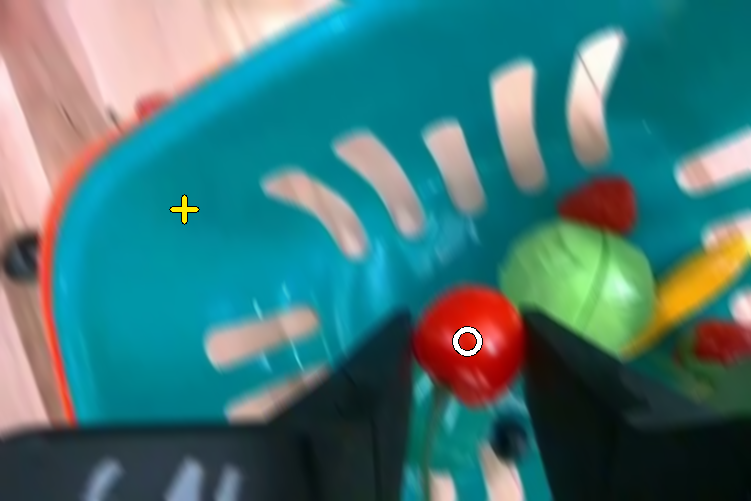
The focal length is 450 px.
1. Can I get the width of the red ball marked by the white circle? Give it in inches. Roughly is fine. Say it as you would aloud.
one inch
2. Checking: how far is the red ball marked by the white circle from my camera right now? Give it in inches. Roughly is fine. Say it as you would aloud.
four inches
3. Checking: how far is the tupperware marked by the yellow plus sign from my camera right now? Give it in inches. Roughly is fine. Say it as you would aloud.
five inches
